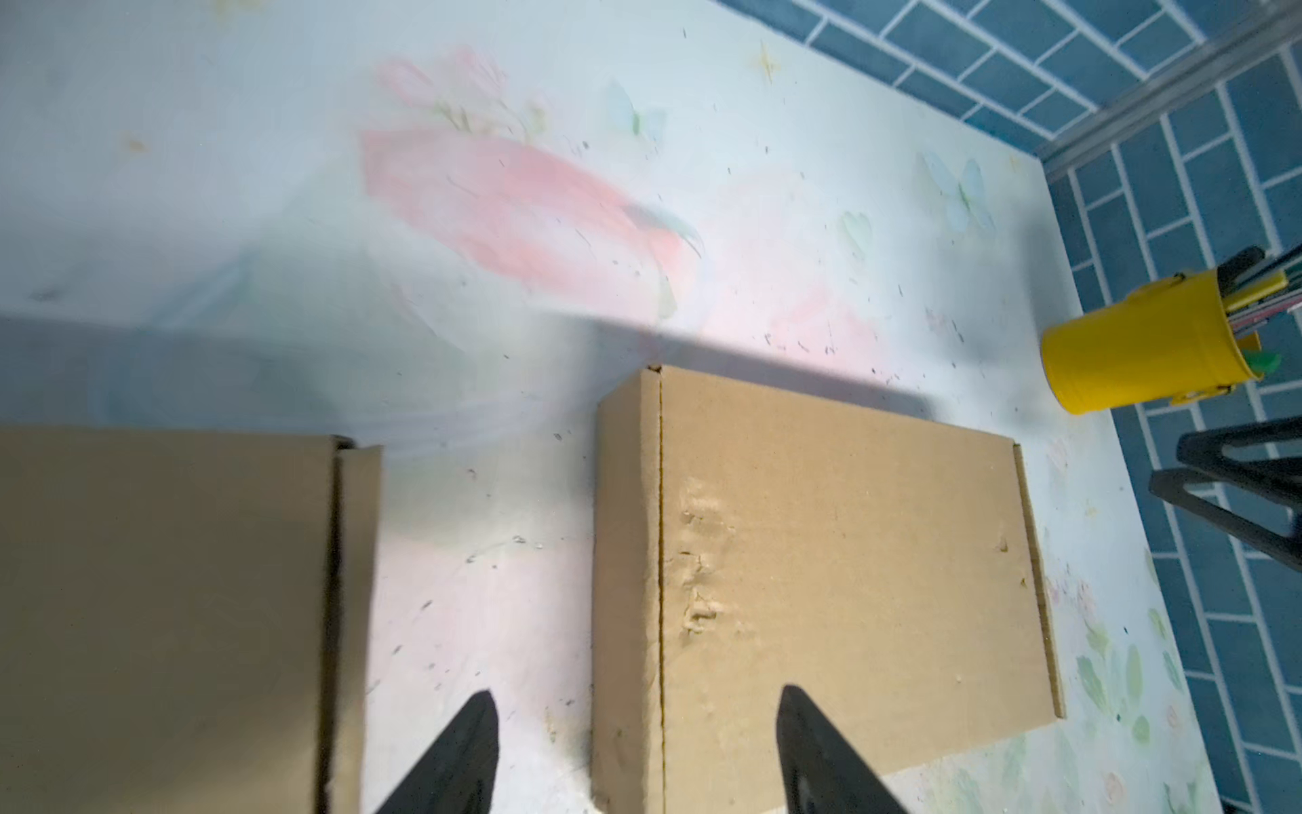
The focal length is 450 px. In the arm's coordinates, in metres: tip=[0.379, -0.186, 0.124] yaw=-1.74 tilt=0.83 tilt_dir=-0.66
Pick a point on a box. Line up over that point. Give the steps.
Box: pixel (816, 538)
Going straight down, the gripper lands at: (504, 636)
Offset right in the image ≈ 0.128 m
Offset up in the image ≈ 0.037 m
Image right, in the arm's axes = (cos(yaw), sin(yaw)) = (cos(-1.74), sin(-1.74)) = (-0.168, -0.986)
Image up, in the arm's axes = (-sin(yaw), cos(yaw)) = (0.986, -0.168)
Move = offset right × image right + offset up × image up = 0.128 × (-0.168, -0.986) + 0.037 × (0.986, -0.168) = (0.015, -0.132) m
Target = tip + move = (0.379, -0.186) + (0.015, -0.132) = (0.394, -0.318) m
Distance to move = √(0.015² + (-0.132)²) = 0.133 m
Lined up already (within 0.02 m)? 0.133 ≥ 0.02, so no
